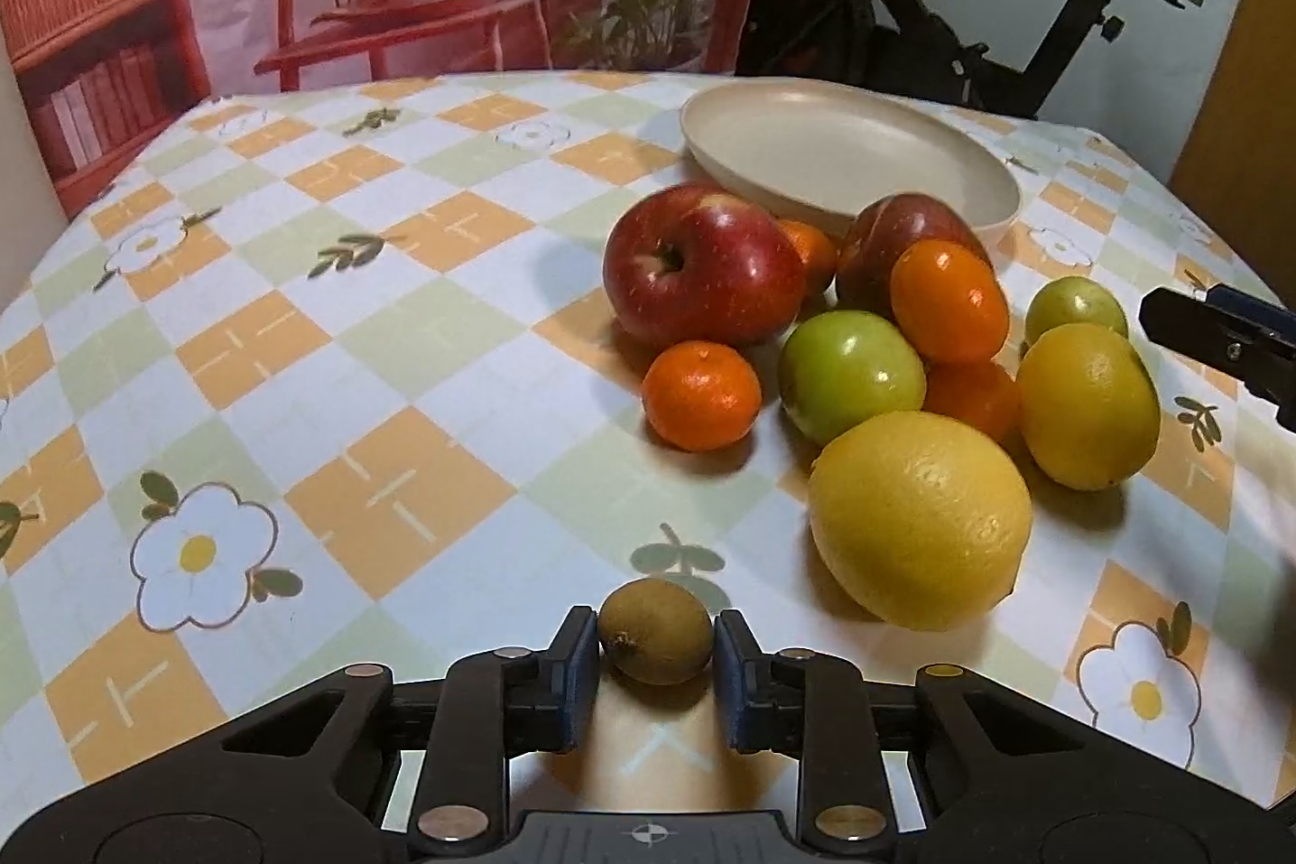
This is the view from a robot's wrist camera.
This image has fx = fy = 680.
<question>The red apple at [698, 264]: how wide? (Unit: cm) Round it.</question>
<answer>I'd estimate 7 cm.</answer>
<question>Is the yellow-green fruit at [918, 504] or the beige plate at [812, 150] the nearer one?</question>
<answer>Closer: the yellow-green fruit</answer>
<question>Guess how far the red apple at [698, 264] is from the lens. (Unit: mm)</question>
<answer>Depth: 206 mm.</answer>
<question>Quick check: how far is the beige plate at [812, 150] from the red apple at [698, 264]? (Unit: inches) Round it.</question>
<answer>Roughly 9 in in a straight line.</answer>
